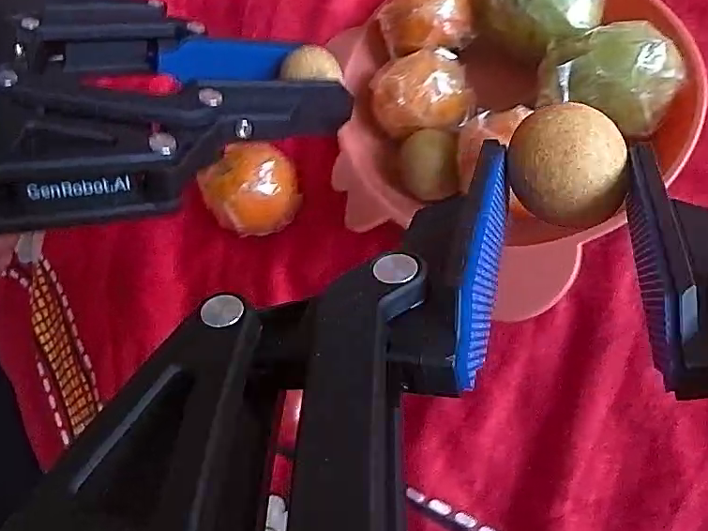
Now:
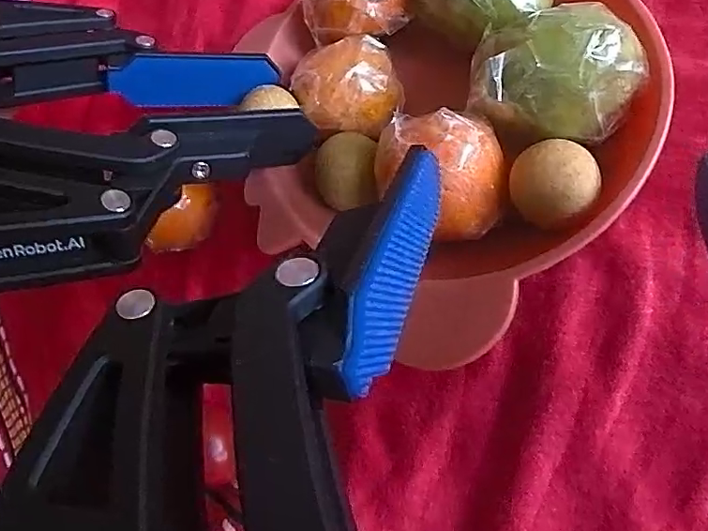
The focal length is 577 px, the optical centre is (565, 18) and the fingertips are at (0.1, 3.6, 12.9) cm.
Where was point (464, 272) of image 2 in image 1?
[534, 240]
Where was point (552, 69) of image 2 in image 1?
[610, 75]
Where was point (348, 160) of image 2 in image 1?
[431, 153]
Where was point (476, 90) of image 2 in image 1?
[544, 93]
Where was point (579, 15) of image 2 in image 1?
[631, 31]
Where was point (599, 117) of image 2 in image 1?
[647, 115]
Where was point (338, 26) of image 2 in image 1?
[415, 40]
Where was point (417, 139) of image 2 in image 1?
[490, 133]
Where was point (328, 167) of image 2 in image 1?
[413, 160]
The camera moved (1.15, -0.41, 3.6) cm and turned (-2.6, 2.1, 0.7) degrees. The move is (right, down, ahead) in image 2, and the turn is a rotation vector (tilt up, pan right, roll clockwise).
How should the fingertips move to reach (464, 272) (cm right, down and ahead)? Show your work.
Same point in image 1: (534, 240)
Lens distortion: too large to triangulate
Depth by eye ≈ 13.8 cm
Right of the camera ≈ -2.6 cm
Down from the camera ≈ 6.6 cm
From the fingertips = (right, down, depth) - fingertips = (-2.6, 6.6, 13.8) - (0.1, 3.6, 12.9) = (-2.7, 3.0, 0.9) cm
Would the fingertips close on that exact spot? no
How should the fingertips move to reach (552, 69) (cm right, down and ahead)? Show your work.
Same point in image 1: (610, 75)
Lens distortion: small
Without the rotation = (610, 75) rotated by (2.6, -2.1, -0.7) degrees = (589, 48)
Parallax in x = 589 - 552 = 37 px
Pixels from centre = 589 - 565 = 24 px
Depth = (focal length · move right - pixels from centre · move ahead) / parallax = (577 · 1.15 - 24 · 3.6) / 37 = (663.55 - 86.4) / 37 = 577.15 / 37 = 15.6 cm
Right of the camera = (x - centre x) · depth / focal length = (552 - 565) · 15.6 / 577 = -0.4 cm
Down from the camera = (y - centre y) · depth / focal length = (69 - 18) · 15.6 / 577 = 1.4 cm
From the fingertips = (right, down, depth) - fingertips = (-0.4, 1.4, 15.6) - (0.1, 3.6, 12.9) = (-0.5, -2.2, 2.7) cm
Would the fingertips close on that exact spot? no
